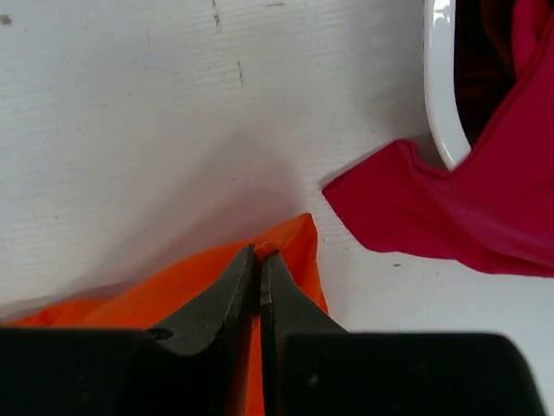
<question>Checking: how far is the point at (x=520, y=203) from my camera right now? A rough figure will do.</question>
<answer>0.16 meters.</answer>
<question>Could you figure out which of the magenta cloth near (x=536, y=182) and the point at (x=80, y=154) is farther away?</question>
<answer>The point at (x=80, y=154).</answer>
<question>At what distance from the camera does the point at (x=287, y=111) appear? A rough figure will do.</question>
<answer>0.24 meters.</answer>
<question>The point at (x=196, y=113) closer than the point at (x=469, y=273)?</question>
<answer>Yes.</answer>
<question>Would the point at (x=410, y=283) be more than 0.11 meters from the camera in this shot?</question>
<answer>Yes.</answer>
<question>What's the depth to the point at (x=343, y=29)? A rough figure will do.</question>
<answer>0.22 meters.</answer>
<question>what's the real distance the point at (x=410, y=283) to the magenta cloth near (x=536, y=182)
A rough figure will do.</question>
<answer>0.13 meters.</answer>
